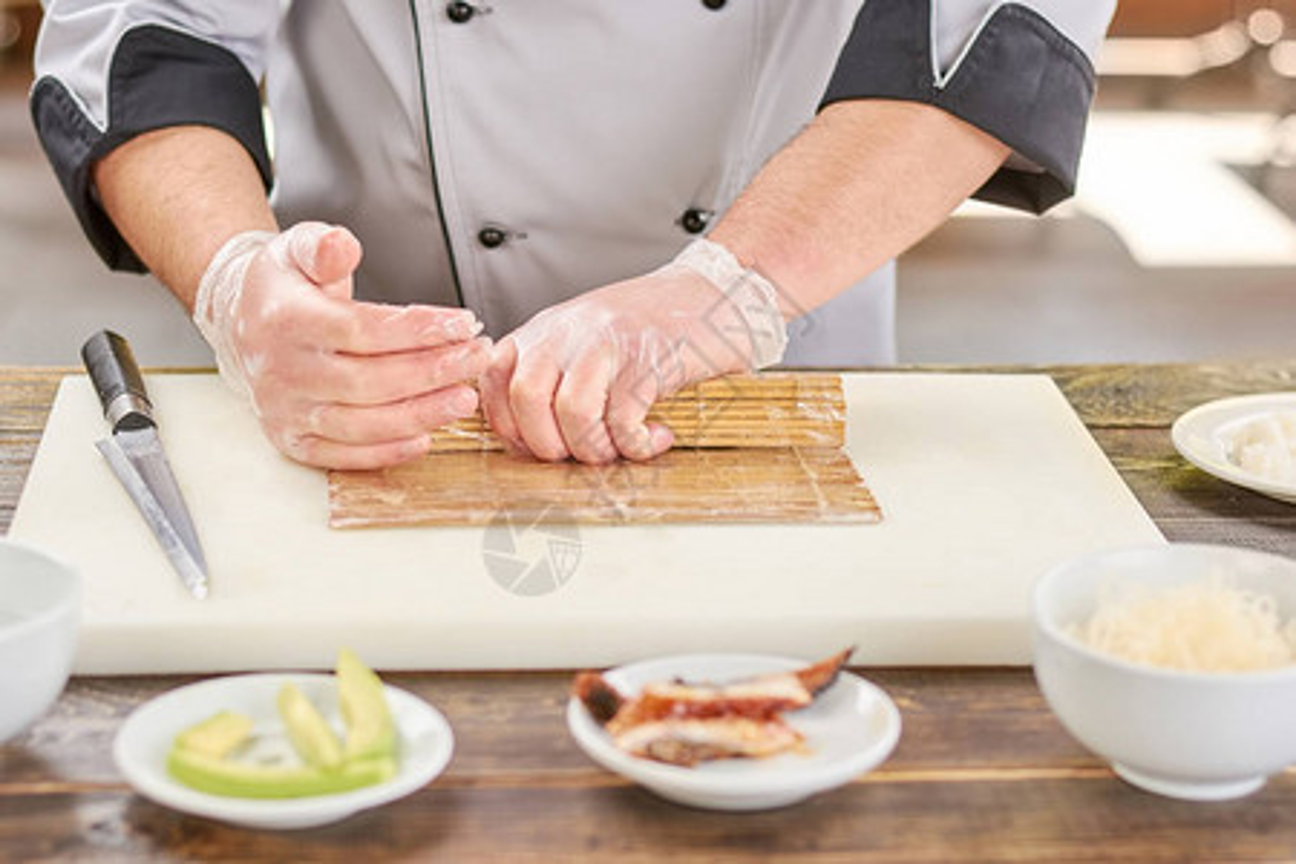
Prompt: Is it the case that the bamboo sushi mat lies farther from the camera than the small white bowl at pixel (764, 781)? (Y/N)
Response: Y

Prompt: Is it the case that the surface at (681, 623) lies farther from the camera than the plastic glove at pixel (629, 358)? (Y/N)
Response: N

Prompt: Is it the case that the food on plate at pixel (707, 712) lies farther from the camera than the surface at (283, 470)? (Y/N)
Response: N

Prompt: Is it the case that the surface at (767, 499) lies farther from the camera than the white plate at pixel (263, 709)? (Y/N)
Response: Y

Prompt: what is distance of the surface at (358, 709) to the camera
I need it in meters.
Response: 1.12m

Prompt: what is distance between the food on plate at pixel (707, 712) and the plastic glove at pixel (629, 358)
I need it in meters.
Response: 0.37m

